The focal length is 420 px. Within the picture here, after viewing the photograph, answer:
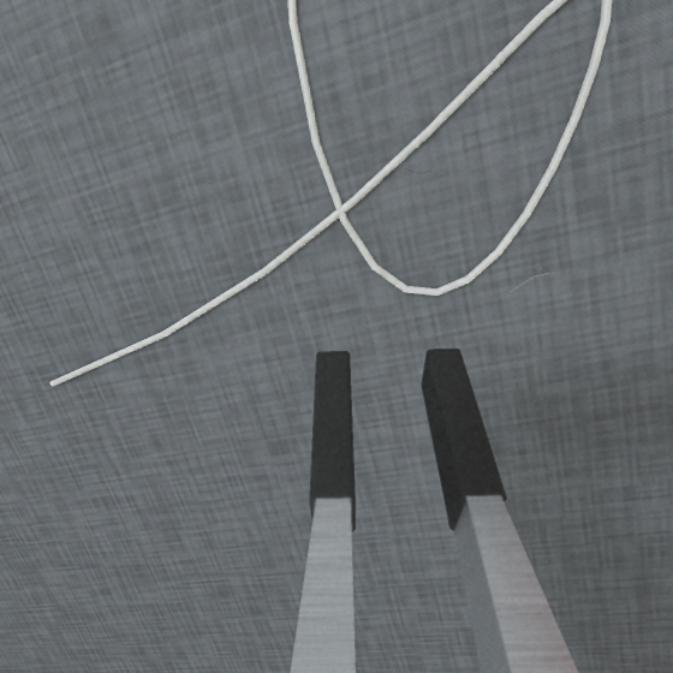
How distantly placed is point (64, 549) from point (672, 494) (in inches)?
13.96

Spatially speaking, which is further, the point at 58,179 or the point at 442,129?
the point at 58,179

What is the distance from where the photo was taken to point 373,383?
0.673ft

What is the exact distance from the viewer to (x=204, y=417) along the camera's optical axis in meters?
0.23

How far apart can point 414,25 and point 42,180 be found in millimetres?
181

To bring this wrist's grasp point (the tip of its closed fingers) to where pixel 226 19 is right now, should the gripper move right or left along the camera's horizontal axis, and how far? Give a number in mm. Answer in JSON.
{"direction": "left", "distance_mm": 56}

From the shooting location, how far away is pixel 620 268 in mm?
172

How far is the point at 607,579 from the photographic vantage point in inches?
8.57

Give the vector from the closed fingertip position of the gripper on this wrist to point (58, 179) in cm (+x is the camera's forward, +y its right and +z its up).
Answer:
(10.0, -14.5, 8.3)

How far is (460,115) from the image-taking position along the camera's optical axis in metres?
0.17

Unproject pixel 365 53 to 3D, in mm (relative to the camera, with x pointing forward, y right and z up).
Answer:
(164, 12, 111)

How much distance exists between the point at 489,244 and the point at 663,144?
0.07 metres

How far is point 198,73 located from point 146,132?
1.38 inches

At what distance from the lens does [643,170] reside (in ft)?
0.53

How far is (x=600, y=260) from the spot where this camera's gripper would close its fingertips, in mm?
128

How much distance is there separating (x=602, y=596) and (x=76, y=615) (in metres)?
0.34

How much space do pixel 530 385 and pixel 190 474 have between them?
189 mm

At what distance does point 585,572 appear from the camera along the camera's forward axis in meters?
0.22

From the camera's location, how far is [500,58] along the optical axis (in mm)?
154

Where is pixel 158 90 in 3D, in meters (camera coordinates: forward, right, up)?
(0.180, -0.077, 0.106)

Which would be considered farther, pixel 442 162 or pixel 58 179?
pixel 58 179

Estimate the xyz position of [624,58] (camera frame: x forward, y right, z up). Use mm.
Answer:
(151, 105, 101)

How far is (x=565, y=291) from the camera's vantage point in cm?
17.8

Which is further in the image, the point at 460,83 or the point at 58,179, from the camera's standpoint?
the point at 58,179
